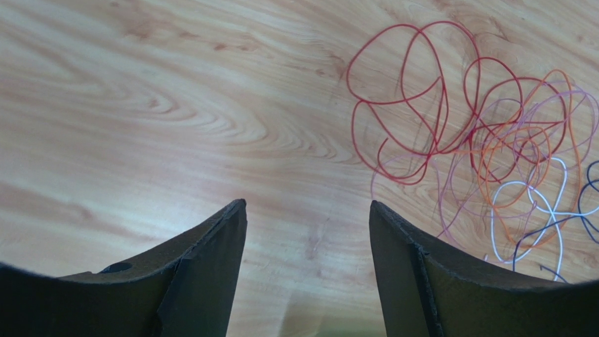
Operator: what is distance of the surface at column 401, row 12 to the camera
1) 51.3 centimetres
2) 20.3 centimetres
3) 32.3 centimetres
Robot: 3
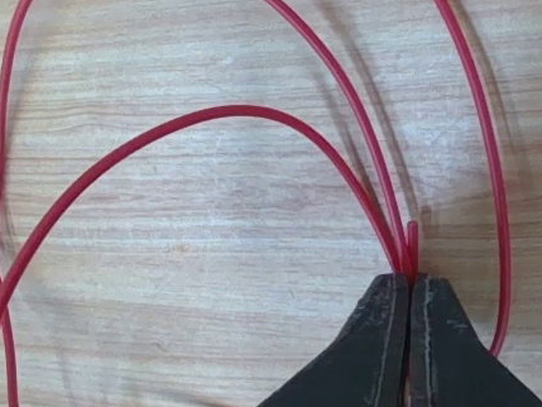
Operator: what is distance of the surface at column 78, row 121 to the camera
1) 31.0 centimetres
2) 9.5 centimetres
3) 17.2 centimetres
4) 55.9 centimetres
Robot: 3
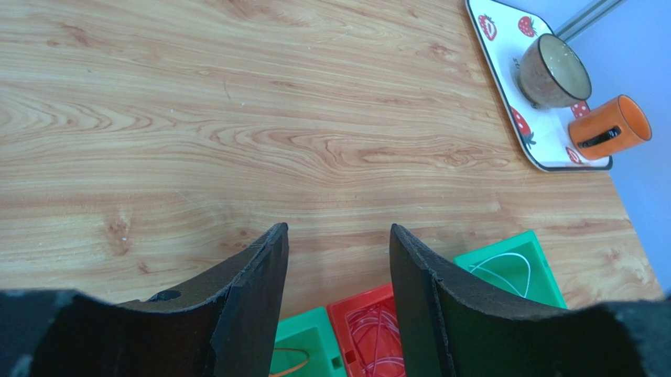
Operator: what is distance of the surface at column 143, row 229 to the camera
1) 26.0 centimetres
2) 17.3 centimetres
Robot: 1
